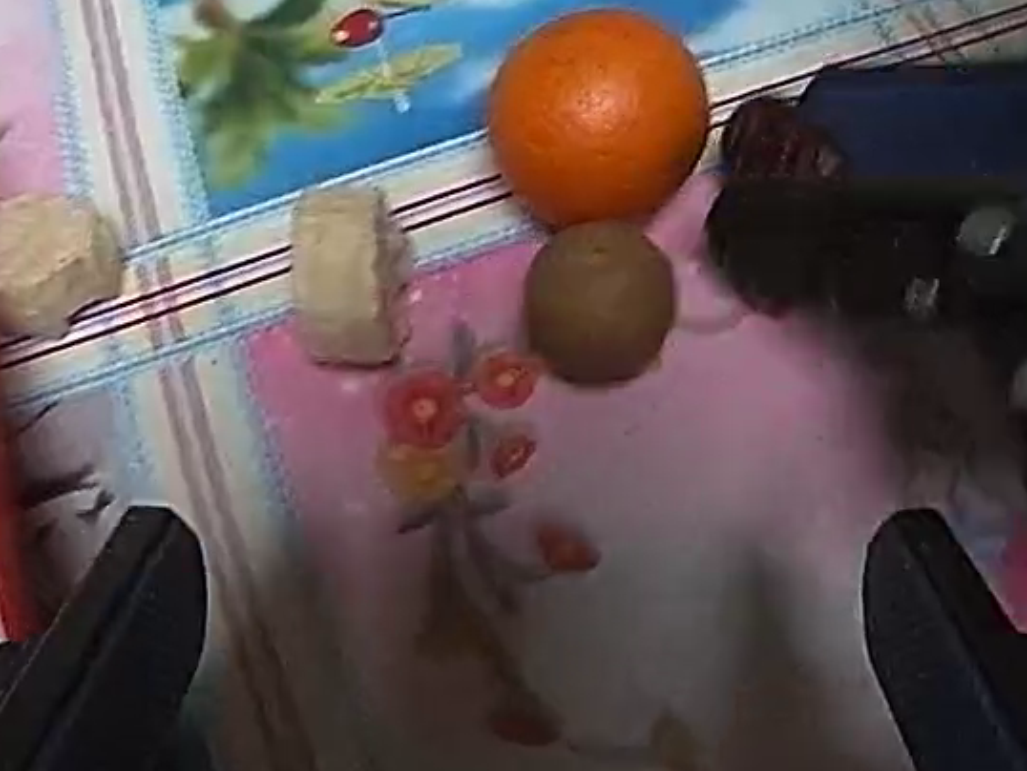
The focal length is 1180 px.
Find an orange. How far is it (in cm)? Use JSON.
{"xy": [596, 117], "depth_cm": 16.5}
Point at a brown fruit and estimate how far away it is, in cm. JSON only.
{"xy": [596, 279], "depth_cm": 16.2}
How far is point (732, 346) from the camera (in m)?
0.177
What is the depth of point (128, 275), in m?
0.185
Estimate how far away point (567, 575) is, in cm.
15.8
